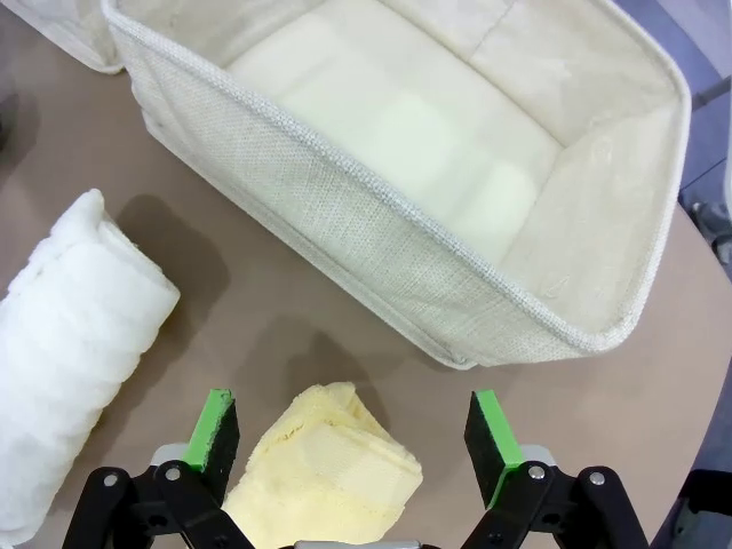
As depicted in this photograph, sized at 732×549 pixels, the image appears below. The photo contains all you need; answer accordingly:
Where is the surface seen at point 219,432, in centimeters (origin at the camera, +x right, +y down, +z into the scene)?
(-4.4, 4.5, 11.2)

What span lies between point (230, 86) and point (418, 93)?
0.18 m

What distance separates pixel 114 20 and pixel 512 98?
0.28 metres

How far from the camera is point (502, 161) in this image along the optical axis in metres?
0.28

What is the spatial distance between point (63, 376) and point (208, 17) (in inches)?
8.85

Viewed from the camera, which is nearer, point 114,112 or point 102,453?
point 102,453

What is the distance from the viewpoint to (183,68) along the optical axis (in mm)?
128

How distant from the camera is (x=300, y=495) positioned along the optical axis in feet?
0.58

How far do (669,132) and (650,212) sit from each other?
0.246ft

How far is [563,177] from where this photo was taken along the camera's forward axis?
269mm

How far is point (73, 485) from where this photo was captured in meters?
0.20

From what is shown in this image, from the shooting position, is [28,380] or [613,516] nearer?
[613,516]

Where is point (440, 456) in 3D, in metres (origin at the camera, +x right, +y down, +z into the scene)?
(0.048, 0.112, 0.248)

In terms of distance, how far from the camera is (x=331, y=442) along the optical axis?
18.5 cm

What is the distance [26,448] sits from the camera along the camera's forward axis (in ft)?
0.46

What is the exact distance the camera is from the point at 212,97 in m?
0.14

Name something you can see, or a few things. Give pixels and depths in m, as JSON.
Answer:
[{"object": "white towel", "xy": [69, 321], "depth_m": 0.150}, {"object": "yellow towel", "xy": [321, 469], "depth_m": 0.180}]

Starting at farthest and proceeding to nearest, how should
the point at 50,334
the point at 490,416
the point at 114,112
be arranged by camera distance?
the point at 114,112 > the point at 50,334 > the point at 490,416
